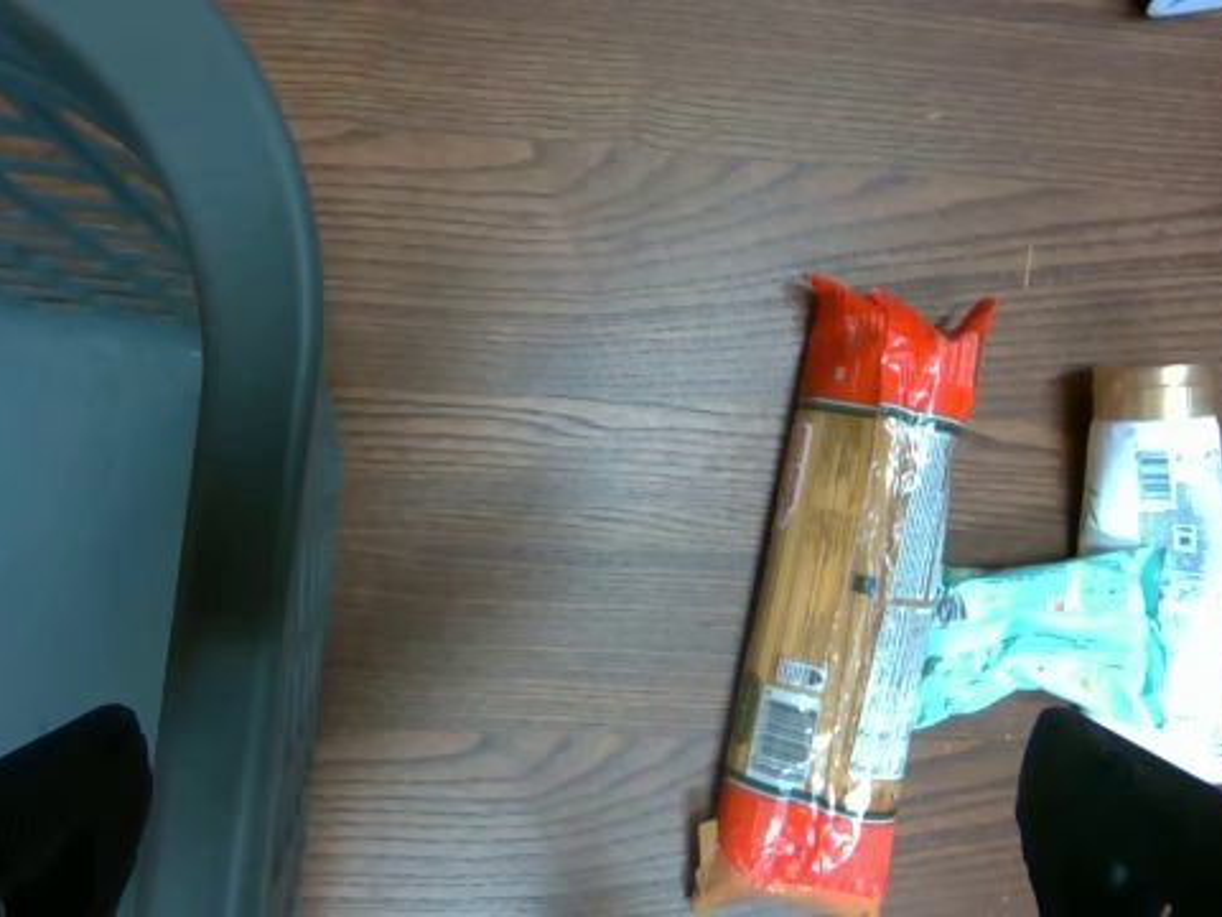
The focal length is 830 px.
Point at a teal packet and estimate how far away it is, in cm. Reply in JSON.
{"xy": [1045, 627], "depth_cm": 38.5}
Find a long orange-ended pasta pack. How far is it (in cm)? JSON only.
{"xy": [798, 841], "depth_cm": 37.8}
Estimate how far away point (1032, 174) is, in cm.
41.8
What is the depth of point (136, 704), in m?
0.360
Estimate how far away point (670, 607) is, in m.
0.406
